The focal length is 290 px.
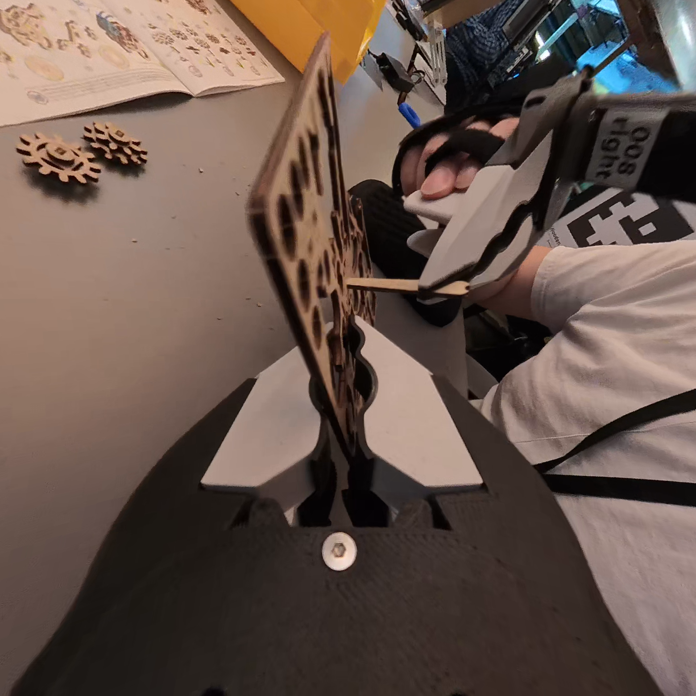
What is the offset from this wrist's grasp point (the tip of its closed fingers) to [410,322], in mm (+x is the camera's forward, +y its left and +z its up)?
(149, -65, 12)

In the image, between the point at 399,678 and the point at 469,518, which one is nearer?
the point at 399,678

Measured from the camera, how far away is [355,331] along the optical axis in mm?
121

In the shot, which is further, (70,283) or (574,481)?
(574,481)

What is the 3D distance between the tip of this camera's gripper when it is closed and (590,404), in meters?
0.270

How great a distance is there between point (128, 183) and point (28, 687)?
210 mm

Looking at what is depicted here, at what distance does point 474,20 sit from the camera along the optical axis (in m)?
1.277

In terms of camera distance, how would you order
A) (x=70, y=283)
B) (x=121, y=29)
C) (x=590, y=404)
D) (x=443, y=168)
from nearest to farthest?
(x=70, y=283), (x=443, y=168), (x=121, y=29), (x=590, y=404)

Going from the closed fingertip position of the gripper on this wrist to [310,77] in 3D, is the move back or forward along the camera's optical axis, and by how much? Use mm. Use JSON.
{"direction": "back", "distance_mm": 80}

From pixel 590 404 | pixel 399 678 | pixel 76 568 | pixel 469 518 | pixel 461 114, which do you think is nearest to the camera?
pixel 399 678

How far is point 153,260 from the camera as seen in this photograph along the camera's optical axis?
0.162m

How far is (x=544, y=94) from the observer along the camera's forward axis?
0.445 feet

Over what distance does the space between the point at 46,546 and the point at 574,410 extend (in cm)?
37.1

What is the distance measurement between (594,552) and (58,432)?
1.112 ft

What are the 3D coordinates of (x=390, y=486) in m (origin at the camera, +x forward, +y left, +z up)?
(0.069, -0.010, -0.033)

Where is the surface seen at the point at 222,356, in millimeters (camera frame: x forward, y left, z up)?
(164, 71, -5)

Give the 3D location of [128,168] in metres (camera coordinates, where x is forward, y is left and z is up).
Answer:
(0.173, 0.130, 0.107)

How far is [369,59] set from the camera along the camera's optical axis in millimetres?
622

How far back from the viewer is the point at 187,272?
17.2cm

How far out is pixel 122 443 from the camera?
4.86 inches

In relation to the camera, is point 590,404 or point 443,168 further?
point 590,404

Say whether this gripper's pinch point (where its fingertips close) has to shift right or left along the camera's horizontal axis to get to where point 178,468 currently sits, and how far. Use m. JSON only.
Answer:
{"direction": "left", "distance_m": 0.039}

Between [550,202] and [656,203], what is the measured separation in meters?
0.661

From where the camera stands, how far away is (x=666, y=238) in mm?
561

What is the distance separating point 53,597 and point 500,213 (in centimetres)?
22.4

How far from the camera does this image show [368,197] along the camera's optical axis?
1.023 feet

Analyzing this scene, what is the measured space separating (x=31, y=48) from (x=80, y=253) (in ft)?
0.428
